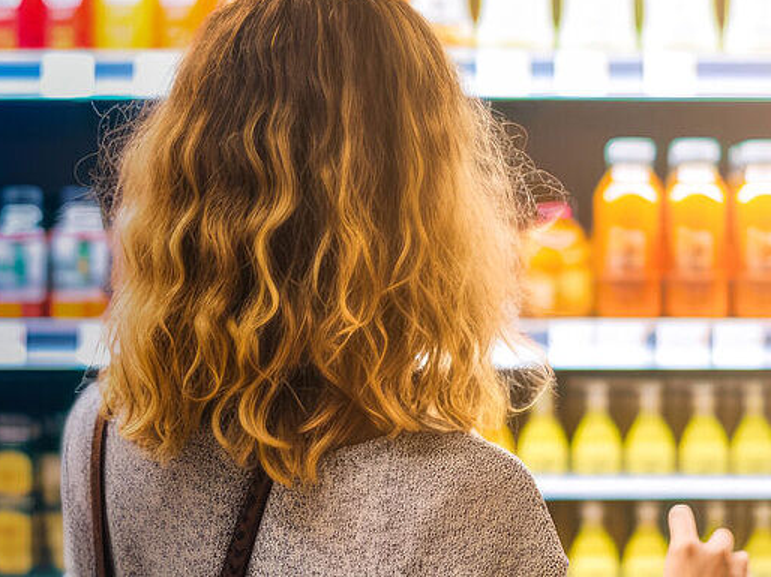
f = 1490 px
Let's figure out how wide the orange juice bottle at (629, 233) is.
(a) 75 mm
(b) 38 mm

a

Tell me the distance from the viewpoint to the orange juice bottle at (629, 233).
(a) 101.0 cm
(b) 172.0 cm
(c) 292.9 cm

b

